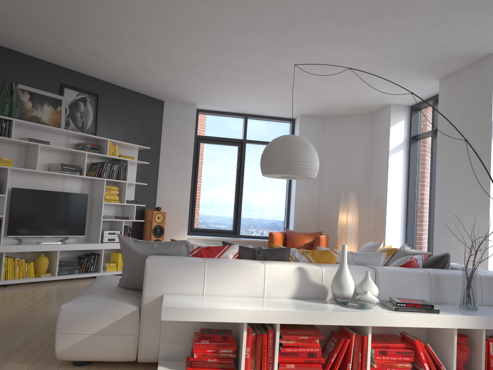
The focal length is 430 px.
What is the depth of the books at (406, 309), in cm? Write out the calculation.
Endpoints: (381, 304), (438, 313)
Actual size: about 39.2 cm
Size in pixels = sqrt((438 - 381)^2 + (313 - 304)^2) = 58 px
Distance = focal length * actual size / size in pixels = 430 * 39.2 / 58 = 290.6 cm
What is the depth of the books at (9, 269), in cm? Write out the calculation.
Endpoints: (9, 256), (9, 279)
Actual size: about 28.4 cm
Size in pixels = 279 - 256 = 23 px
Distance = focal length * actual size / size in pixels = 430 * 28.4 / 23 = 531.0 cm
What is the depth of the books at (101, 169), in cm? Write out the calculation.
Endpoints: (102, 162), (100, 177)
Actual size: about 23.3 cm
Size in pixels = sqrt((102 - 100)^2 + (177 - 162)^2) = 15 px
Distance = focal length * actual size / size in pixels = 430 * 23.3 / 15 = 667.9 cm
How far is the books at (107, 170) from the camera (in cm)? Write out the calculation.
Endpoints: (109, 162), (106, 178)
Actual size: about 24.7 cm
Size in pixels = sqrt((109 - 106)^2 + (178 - 162)^2) = 16 px
Distance = focal length * actual size / size in pixels = 430 * 24.7 / 16 = 663.8 cm
